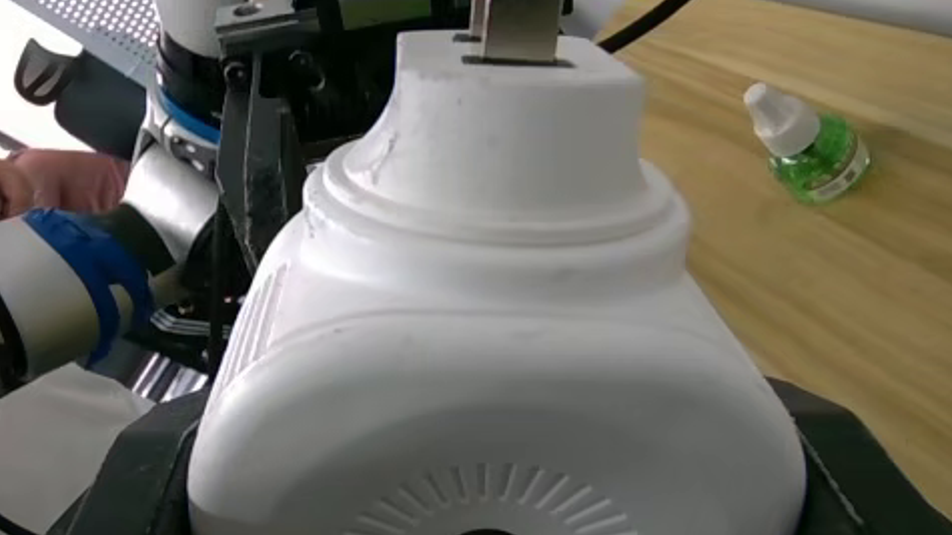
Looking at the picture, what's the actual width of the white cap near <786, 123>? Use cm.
Around 2.8 cm.
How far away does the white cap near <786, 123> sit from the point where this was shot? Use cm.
Around 43.7 cm.
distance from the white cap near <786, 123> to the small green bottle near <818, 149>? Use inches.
Around 1.1 in.
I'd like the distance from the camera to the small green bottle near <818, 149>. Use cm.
Around 44.8 cm.
